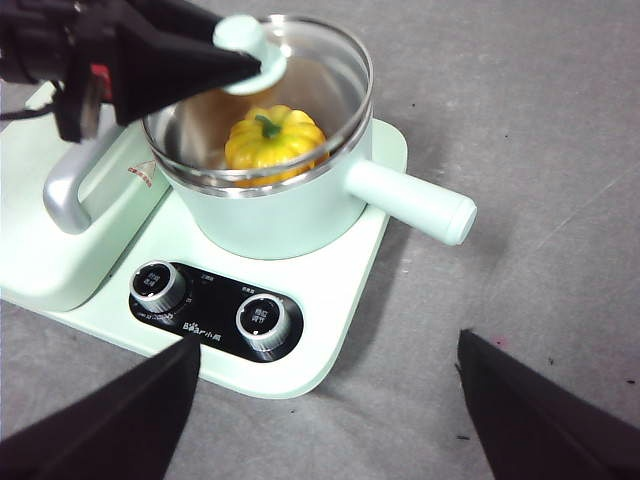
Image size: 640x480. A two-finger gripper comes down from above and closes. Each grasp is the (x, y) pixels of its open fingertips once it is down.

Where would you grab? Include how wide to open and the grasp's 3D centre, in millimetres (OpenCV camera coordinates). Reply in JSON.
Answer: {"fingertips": [[120, 274], [204, 307]], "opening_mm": 75, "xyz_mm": [-121, 38, 329]}

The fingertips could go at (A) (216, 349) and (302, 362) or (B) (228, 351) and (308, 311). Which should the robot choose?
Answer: B

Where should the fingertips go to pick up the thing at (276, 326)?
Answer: [[230, 324], [303, 329]]

